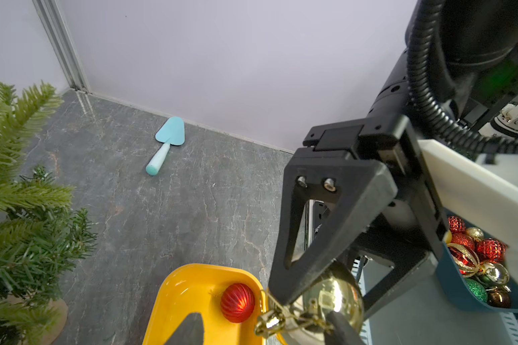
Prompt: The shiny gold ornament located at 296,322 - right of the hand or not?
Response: Yes

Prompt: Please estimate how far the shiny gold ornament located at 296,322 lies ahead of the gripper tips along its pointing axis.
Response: 0.013 metres

